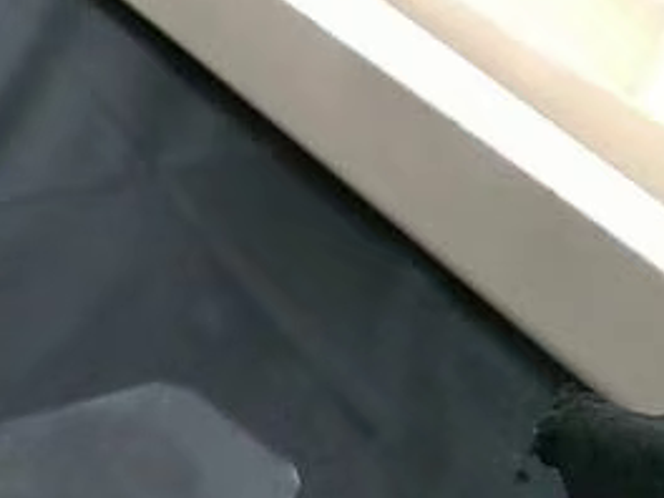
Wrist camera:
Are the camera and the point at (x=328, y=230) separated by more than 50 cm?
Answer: Nope
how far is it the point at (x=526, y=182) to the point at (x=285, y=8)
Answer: It's about 9.1 cm.
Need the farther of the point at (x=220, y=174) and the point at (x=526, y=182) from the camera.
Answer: It's the point at (x=220, y=174).
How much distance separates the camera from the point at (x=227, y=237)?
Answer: Approximately 26.0 cm.
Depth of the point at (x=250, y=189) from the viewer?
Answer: Around 27.7 cm.
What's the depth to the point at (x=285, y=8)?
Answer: Estimated at 28.9 cm.
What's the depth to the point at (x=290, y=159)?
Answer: Its depth is about 29.3 cm.
